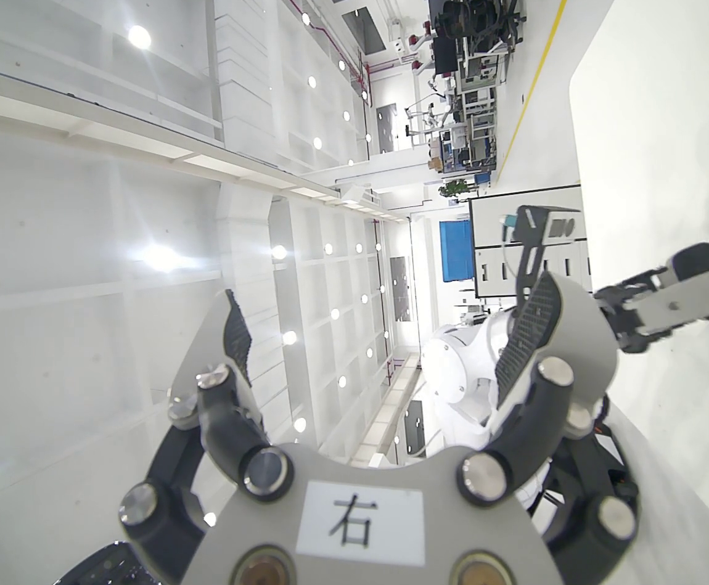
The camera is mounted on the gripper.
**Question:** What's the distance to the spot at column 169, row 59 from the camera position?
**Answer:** 2.83 meters

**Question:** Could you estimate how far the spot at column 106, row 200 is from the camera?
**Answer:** 2.46 meters

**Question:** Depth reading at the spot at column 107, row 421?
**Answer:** 2.47 meters

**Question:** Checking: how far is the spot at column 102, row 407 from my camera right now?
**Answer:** 2.44 meters

